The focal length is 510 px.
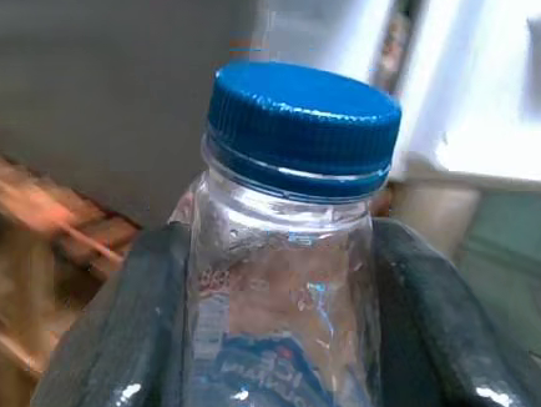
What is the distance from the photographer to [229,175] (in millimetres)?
76

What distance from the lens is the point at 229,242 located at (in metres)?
0.078

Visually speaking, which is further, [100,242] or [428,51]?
[428,51]

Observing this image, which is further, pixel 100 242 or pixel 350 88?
pixel 100 242

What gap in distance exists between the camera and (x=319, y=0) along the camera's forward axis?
28.78 inches

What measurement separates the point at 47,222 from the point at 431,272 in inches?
19.54

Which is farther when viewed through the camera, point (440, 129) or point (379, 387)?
point (440, 129)

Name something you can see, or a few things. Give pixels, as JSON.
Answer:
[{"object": "clear water bottle", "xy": [284, 316]}]

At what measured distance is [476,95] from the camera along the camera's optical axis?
30.36 inches

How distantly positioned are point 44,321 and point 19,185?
0.156m

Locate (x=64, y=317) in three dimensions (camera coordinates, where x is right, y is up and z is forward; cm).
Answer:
(-23.4, -12.9, 56.1)

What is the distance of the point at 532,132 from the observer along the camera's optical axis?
2.548 feet

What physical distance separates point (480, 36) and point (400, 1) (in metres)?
0.130

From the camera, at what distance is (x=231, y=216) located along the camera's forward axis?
7.7 cm

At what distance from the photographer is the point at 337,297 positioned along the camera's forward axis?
8.1cm

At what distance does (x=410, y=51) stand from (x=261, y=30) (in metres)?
0.359

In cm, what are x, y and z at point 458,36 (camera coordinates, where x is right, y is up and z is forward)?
(25.7, 22.9, 71.0)

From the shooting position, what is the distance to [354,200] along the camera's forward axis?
0.076 m
